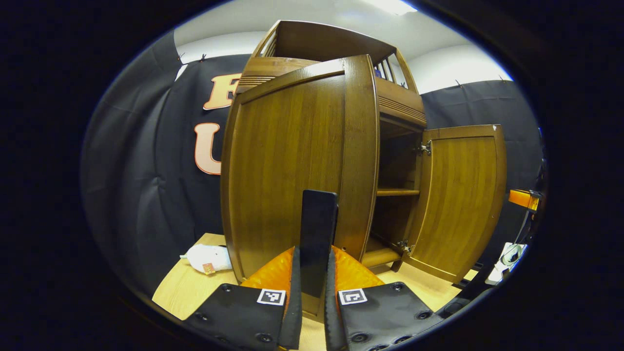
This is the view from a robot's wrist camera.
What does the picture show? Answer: A fisheye view shows a gripper with a dark, flat object between its fingers in front of a wooden cabinet with open doors, with black curtains behind it.
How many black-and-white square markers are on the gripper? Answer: There are two square markers on the gripper.
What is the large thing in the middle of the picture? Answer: It is a wooden cabinet with its doors open.
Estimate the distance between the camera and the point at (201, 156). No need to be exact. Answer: 685 millimeters
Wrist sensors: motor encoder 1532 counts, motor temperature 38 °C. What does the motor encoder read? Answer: The motor encoder reads 1532 counts.
